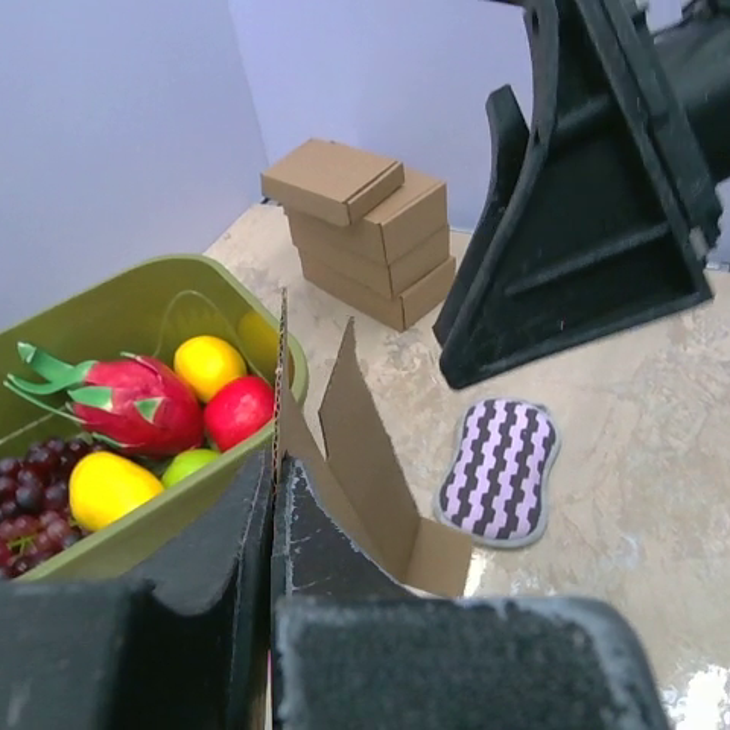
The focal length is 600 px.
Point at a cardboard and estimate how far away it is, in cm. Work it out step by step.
Pixel: (411, 213)
Edges: (323, 239), (445, 201)
Span in pixels = √((445 - 323)² + (239 - 201)²) = 128 px
Real span ≈ 13.8 cm
Depth = focal length × real span / span in pixels = 600 × 13.8 / 128 = 64.7 cm
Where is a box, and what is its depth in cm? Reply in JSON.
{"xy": [333, 181], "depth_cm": 59.8}
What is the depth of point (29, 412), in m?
0.595
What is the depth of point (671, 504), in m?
0.491
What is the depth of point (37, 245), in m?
0.653
